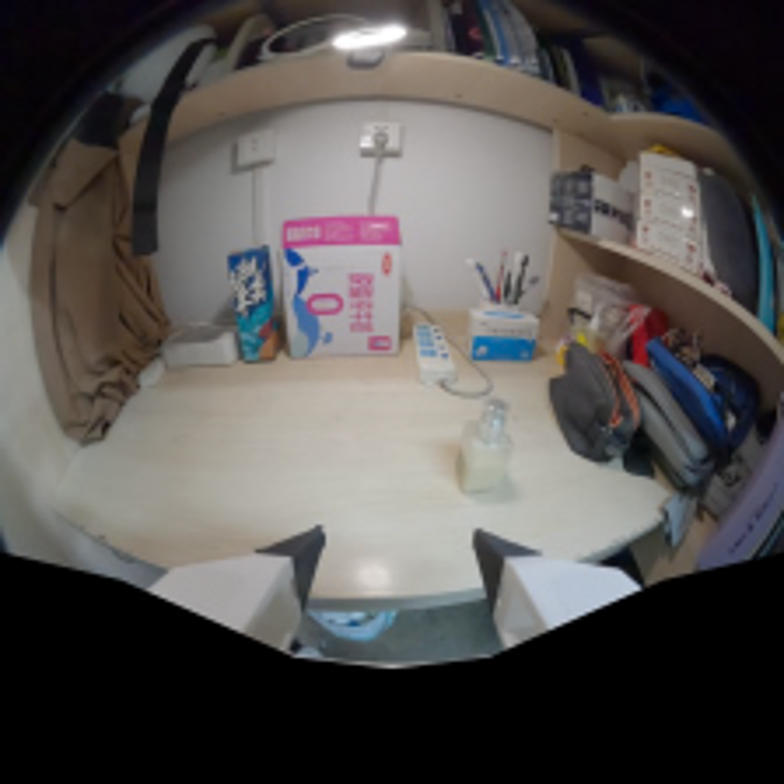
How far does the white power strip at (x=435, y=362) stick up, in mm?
36 mm
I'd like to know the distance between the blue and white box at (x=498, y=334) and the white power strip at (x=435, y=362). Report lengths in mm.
158 mm
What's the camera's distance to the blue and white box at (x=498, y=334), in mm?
583 mm
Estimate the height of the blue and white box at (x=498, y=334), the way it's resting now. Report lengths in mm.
99 mm
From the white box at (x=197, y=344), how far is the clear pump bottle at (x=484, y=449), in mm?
598 mm
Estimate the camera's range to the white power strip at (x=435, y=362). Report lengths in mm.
538 mm
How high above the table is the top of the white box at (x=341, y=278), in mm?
264 mm
